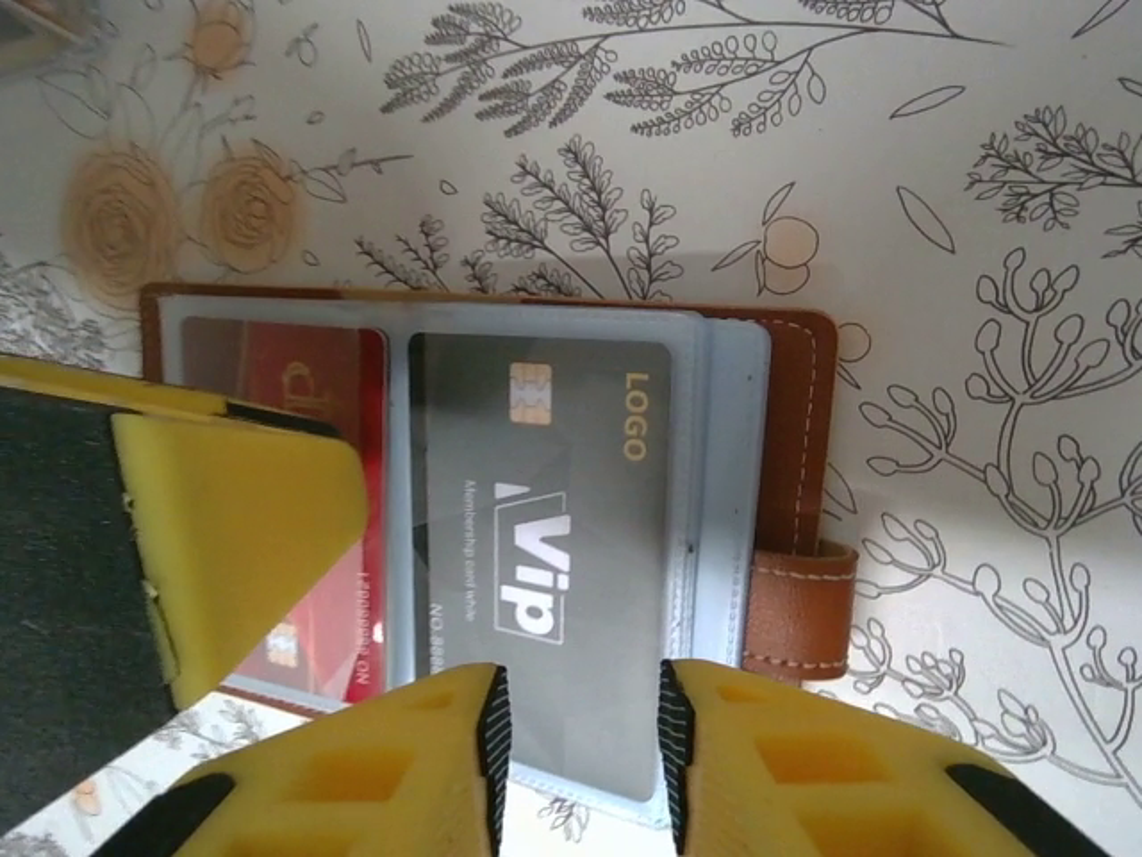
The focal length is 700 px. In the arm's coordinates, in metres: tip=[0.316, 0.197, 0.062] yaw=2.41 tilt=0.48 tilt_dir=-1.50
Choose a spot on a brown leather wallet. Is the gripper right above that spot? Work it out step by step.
Brown leather wallet: at (798, 616)
Where the gripper would land: (650, 603)
Error right in the image ≈ 0.025 m
Error up in the image ≈ 0.000 m
Image right, in the arm's axes = (cos(yaw), sin(yaw)) = (cos(2.41), sin(2.41)) = (-0.744, 0.668)
Image up, in the arm's axes = (-sin(yaw), cos(yaw)) = (-0.668, -0.744)
Move = error right × image right + error up × image up = 0.025 × (-0.744, 0.668) + 0.000 × (-0.668, -0.744) = (-0.019, 0.017) m
Target = tip + move = (0.316, 0.197) + (-0.019, 0.017) = (0.297, 0.214) m
Distance to move = √((-0.019)² + 0.017²) = 0.025 m
Lined up (within 0.02 m)? 0.025 ≥ 0.02, so no
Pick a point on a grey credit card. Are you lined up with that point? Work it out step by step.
Grey credit card: at (541, 445)
Where the gripper would land: (650, 603)
Error right in the image ≈ -0.020 m
Error up in the image ≈ 0.029 m
Image right, in the arm's axes = (cos(yaw), sin(yaw)) = (cos(2.41), sin(2.41)) = (-0.744, 0.668)
Image up, in the arm's axes = (-sin(yaw), cos(yaw)) = (-0.668, -0.744)
Move = error right × image right + error up × image up = -0.020 × (-0.744, 0.668) + 0.029 × (-0.668, -0.744) = (-0.004, -0.035) m
Target = tip + move = (0.316, 0.197) + (-0.004, -0.035) = (0.312, 0.162) m
Distance to move = √((-0.004)² + (-0.035)²) = 0.035 m
Lined up (within 0.02 m)? 0.035 ≥ 0.02, so no
